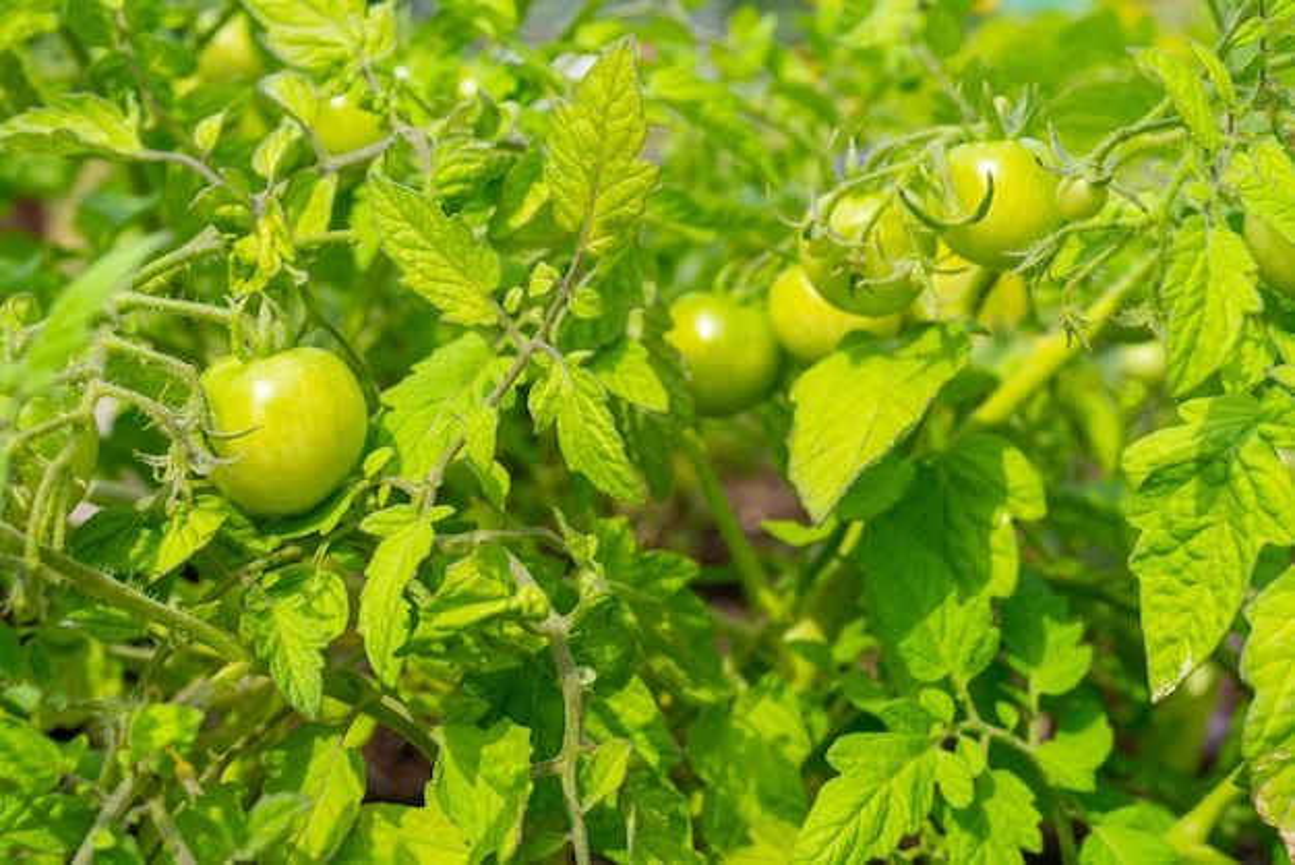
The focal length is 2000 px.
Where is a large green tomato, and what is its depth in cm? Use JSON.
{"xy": [284, 429], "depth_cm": 60.5}
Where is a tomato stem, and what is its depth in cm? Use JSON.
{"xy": [731, 528], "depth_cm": 82.9}
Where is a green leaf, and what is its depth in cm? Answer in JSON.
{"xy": [600, 152], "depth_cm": 58.9}
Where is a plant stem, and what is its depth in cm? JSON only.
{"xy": [1049, 356], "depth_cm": 79.4}
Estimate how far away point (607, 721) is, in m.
0.640
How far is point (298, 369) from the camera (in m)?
0.612
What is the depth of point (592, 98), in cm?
58.0
